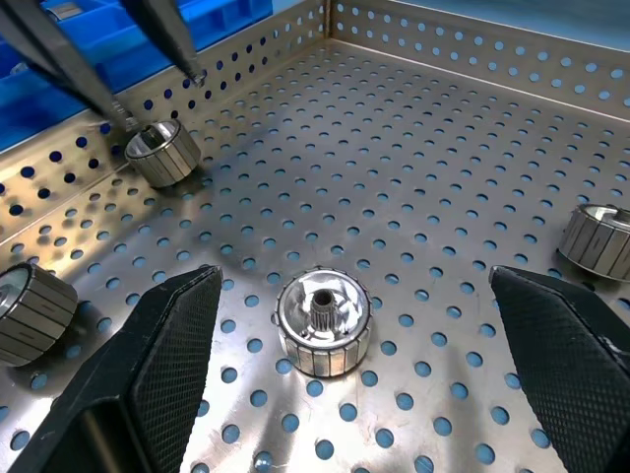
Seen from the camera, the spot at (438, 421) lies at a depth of 140 mm.
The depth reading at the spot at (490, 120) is 263 mm.
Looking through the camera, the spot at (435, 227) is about 201 mm away.
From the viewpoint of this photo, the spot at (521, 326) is 87 mm away.
